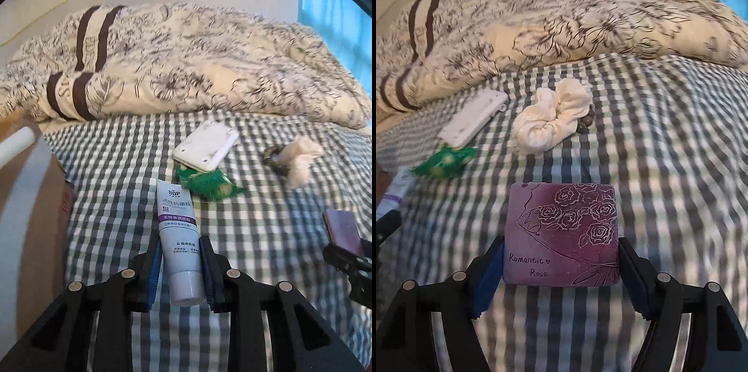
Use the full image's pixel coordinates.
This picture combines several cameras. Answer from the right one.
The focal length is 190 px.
For this image, is the surface at (647, 73) less than 10 cm away from the camera? (Y/N)
Answer:
N
Guess how far the purple tin at pixel (562, 236) is from the lens.
Answer:
Seen from the camera, the purple tin at pixel (562, 236) lies at a depth of 10.5 cm.
Depth order question: does the cream scrunchie at pixel (553, 122) come after the surface at (561, 75) going away from the camera? (Y/N)
Answer:
N
depth from camera for the surface at (678, 116)
Answer:
The distance between the lens and the surface at (678, 116) is 17.2 cm.
What distance separates the cream scrunchie at pixel (553, 122) from the purple tin at pixel (562, 236)?
Answer:
The vector from the cream scrunchie at pixel (553, 122) to the purple tin at pixel (562, 236) has a length of 10.4 cm.
Pick the farther one: the surface at (492, 144) or the surface at (566, 116).
Answer:
Of the surface at (492, 144) and the surface at (566, 116), the one farther from the camera is the surface at (492, 144).
Say the depth of the surface at (465, 196).
Answer:
The distance between the camera and the surface at (465, 196) comes out to 18.8 cm.
